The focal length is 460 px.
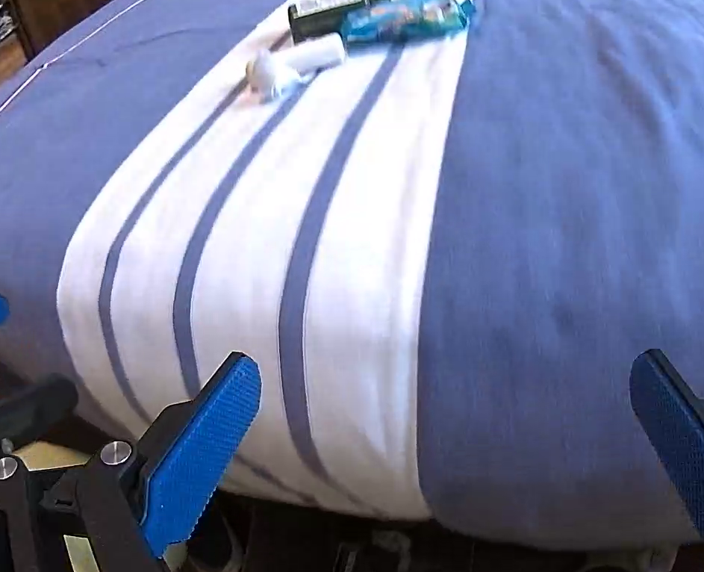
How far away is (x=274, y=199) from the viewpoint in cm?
19.9

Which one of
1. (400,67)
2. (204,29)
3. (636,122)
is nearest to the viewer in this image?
(636,122)

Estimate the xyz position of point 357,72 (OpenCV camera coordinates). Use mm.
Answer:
(0, -134, 269)

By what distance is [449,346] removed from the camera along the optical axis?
0.152 metres

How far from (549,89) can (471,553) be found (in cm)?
52.9

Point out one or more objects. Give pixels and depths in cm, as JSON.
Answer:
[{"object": "blue snack wrapper", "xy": [407, 18], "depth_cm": 26.9}, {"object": "dark box", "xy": [331, 14], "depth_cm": 30.5}]

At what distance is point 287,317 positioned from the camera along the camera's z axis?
0.563 feet

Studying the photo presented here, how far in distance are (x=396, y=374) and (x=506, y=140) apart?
0.370ft

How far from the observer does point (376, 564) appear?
516 mm

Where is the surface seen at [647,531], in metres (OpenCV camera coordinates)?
(0.118, 0.111, 0.147)

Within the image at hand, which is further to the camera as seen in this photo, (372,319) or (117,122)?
(117,122)

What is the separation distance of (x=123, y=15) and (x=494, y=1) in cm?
60.6

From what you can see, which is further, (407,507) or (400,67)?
(400,67)

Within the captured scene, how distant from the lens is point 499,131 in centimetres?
19.2

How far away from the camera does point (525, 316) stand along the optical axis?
0.480ft

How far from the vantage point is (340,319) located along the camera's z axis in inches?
6.49

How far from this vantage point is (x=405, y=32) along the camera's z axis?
27.7 cm

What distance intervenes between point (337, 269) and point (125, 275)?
10.9cm
